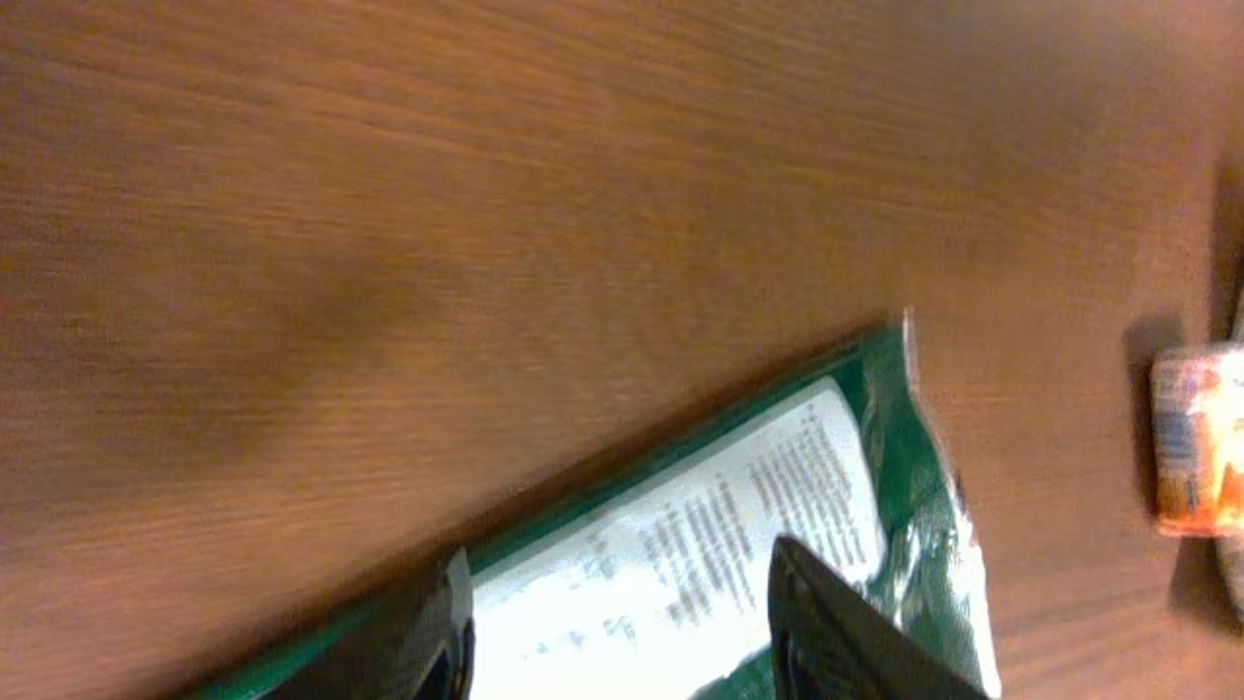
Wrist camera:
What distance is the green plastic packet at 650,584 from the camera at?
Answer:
Approx. 0.138 metres
